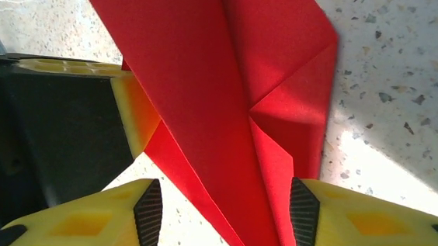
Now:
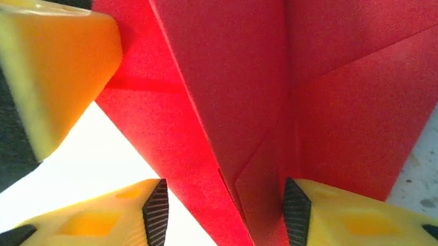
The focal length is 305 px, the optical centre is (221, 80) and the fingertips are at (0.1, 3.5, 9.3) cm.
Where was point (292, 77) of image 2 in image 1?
[246, 102]
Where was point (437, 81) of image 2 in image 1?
[325, 92]
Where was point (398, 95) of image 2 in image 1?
[308, 103]
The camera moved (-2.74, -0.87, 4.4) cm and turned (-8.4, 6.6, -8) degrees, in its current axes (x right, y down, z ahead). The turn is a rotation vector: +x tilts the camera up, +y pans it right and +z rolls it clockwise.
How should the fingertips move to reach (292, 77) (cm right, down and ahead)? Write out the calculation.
Same point in image 1: (246, 102)
Lens distortion: small
Without the rotation = (246, 102) rotated by (8.4, -6.6, 8) degrees = (211, 58)
Shift in x = 211 - 292 = -81 px
Pixels from centre = 211 - 221 = -10 px
Depth = (focal length × move right - pixels from centre × move ahead) / shift = (305 × (-2.74) - (-10) × 4.4) / (-81) = (-835.7 - (-44)) / (-81) = -791.7 / (-81) = 9.8 cm
Right of the camera = (x - centre x) × depth / focal length = (292 - 221) × 9.8 / 305 = 2.3 cm
Down from the camera = (y - centre y) × depth / focal length = (77 - 80) × 9.8 / 305 = -0.1 cm
Offset = (right, down, depth) - fingertips = (2.3, -0.1, 9.8) - (0.1, 3.5, 9.3) = (2.2, -3.6, 0.5) cm
Is that point where the fingertips would close? no
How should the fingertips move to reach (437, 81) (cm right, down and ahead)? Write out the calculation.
Same point in image 1: (325, 92)
Lens distortion: small
Without the rotation = (325, 92) rotated by (8.4, -6.6, 8) degrees = (288, 59)
Shift in x = 288 - 437 = -149 px
Pixels from centre = 288 - 221 = 67 px
Depth = (focal length × move right - pixels from centre × move ahead) / shift = (305 × (-2.74) - 67 × 4.4) / (-149) = (-835.7 - 294.8) / (-149) = -1130.5 / (-149) = 7.6 cm
Right of the camera = (x - centre x) × depth / focal length = (437 - 221) × 7.6 / 305 = 5.4 cm
Down from the camera = (y - centre y) × depth / focal length = (81 - 80) × 7.6 / 305 = 0.0 cm
Offset = (right, down, depth) - fingertips = (5.4, 0.0, 7.6) - (0.1, 3.5, 9.3) = (5.3, -3.5, -1.7) cm
Is that point where the fingertips would close? no
